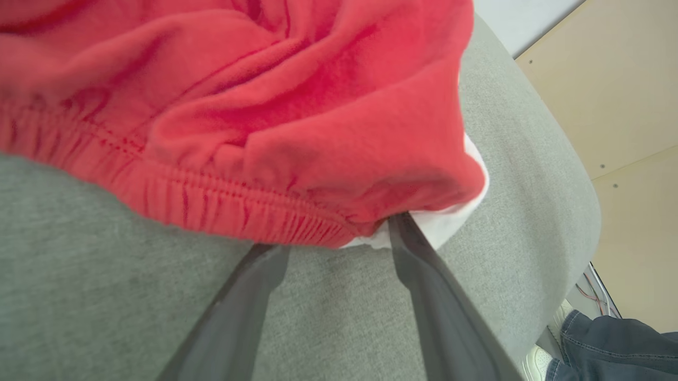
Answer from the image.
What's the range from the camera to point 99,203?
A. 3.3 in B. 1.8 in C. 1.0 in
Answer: A. 3.3 in
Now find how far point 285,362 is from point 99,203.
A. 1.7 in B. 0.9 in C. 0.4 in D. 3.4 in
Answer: D. 3.4 in
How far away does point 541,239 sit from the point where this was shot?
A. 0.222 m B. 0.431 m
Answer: A. 0.222 m
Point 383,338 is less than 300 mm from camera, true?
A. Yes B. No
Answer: A. Yes
